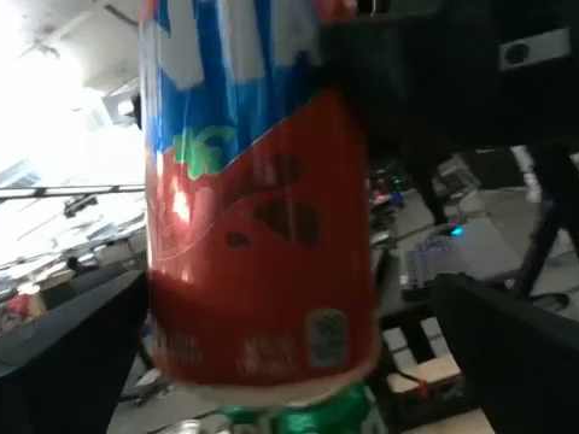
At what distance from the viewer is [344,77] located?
0.325ft

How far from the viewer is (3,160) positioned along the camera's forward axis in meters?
3.457

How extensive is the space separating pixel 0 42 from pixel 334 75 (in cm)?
319.1

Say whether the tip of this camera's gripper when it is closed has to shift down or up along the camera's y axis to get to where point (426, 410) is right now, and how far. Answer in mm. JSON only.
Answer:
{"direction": "down", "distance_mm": 270}

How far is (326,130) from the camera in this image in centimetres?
9.4

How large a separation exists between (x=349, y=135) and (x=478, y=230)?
1284 mm

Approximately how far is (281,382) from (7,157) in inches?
171.14

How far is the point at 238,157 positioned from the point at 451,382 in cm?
66.1

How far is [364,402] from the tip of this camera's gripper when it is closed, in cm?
18.1

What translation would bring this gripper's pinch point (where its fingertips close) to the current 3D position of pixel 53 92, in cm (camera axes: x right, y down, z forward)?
(-197.8, -106.9, 300.0)

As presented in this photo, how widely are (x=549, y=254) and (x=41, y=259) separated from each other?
5.220 m

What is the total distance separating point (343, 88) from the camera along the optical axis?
0.327 feet

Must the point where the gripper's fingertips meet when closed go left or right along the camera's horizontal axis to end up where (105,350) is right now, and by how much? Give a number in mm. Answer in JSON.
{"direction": "left", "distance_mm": 40}

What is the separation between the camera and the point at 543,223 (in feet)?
1.846

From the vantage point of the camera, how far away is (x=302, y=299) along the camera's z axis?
8.9 cm

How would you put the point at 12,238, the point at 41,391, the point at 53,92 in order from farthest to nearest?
the point at 12,238 > the point at 53,92 > the point at 41,391

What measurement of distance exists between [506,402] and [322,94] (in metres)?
0.078

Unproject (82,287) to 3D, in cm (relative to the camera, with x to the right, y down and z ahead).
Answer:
(-216.3, 73.7, 389.5)

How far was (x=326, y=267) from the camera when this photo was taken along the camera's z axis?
0.091 meters

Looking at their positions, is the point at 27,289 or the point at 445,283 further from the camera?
the point at 27,289

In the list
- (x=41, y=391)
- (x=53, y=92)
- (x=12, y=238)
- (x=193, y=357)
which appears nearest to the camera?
(x=41, y=391)

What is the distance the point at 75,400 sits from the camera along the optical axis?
6.8 centimetres

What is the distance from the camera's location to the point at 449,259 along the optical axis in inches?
41.10

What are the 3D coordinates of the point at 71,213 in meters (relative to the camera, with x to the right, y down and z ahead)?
(-2.738, -0.039, 4.682)

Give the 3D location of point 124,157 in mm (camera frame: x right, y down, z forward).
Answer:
(-1854, -672, 4252)

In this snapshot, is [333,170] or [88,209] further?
[88,209]

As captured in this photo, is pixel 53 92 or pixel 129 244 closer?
pixel 53 92
